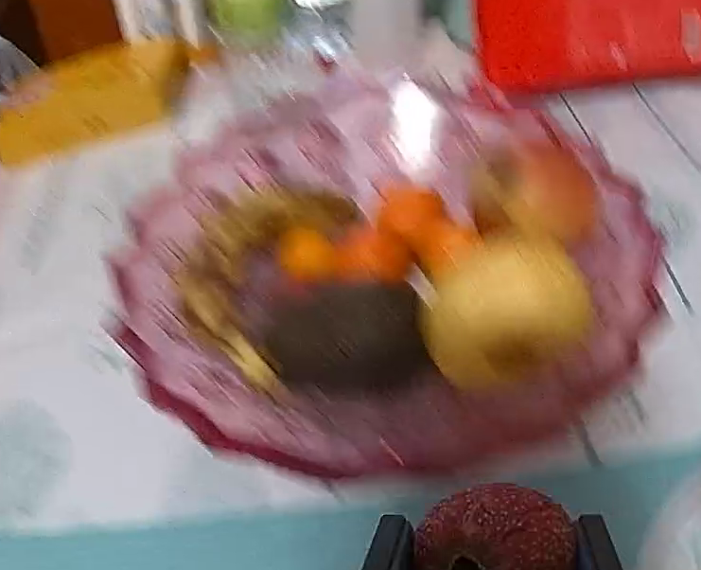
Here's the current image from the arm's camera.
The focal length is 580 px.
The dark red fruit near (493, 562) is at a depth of nine centimetres.
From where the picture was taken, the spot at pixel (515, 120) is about thirty-five centimetres away.
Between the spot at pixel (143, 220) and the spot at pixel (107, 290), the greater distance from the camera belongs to the spot at pixel (107, 290).
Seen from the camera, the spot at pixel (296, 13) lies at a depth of fifty-two centimetres.
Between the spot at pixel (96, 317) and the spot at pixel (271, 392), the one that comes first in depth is the spot at pixel (271, 392).
